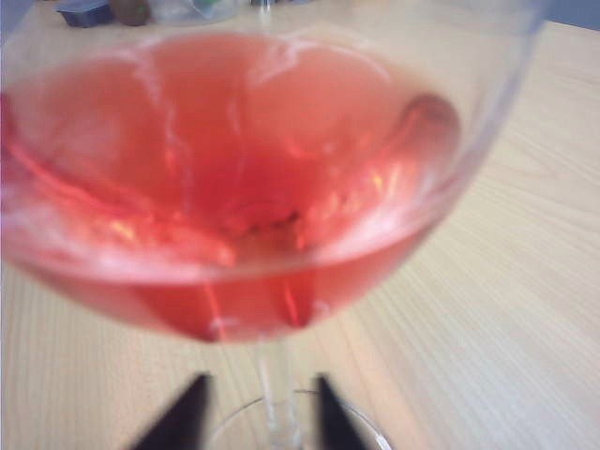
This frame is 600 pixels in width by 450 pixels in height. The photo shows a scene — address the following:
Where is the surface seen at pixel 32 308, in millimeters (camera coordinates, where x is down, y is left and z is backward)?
(45, 142, -223)

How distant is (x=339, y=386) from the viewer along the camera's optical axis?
0.571ft

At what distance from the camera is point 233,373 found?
0.600 ft

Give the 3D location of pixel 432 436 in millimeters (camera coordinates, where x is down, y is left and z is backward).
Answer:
(77, -46, -155)

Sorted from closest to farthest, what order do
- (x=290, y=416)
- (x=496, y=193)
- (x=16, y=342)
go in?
(x=290, y=416)
(x=16, y=342)
(x=496, y=193)

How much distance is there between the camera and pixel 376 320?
20.1 cm

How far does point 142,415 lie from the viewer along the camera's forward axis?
17.0cm

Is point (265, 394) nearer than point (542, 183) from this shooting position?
Yes

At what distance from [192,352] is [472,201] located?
19.2 centimetres

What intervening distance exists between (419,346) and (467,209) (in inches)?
4.50

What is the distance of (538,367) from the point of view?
0.17 meters

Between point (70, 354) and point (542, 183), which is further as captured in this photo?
point (542, 183)

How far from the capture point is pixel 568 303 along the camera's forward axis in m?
0.20

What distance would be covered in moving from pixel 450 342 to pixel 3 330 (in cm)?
21.5

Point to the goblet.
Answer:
(235, 207)

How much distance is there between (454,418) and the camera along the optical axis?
0.16m

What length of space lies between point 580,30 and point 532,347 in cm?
57.7

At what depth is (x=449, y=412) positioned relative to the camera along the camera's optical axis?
0.532 feet
